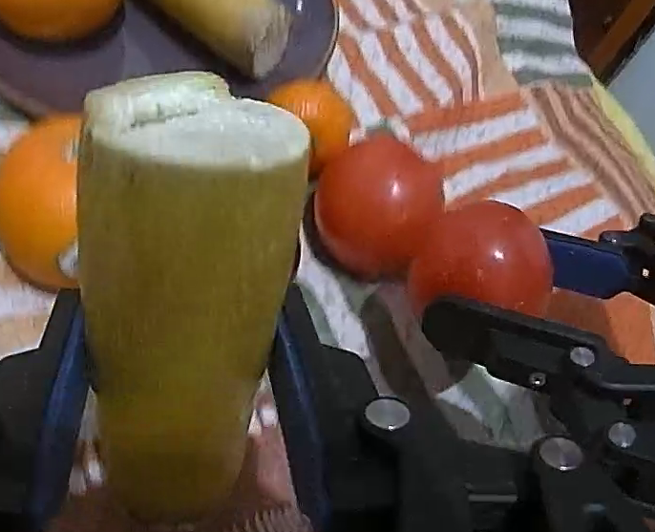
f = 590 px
which is nearer, the point at (643, 103) or the point at (540, 352) point at (540, 352)
Check which of the point at (580, 252) and the point at (368, 304) is farther from the camera. point at (368, 304)
distance camera the point at (406, 187)
Give it in centimetres. A rough figure will do. 21
Guess how far the point at (241, 93) is from the lens. Give it in centimetres. A rough figure will do. 25
Estimate the distance from the camera to the point at (248, 345). Give it in centimetres. A rough figure will do. 9
Measure the straight-line distance from the point at (643, 103) to the point at (368, 304). Give it in centimetres. A rough figure will do. 129
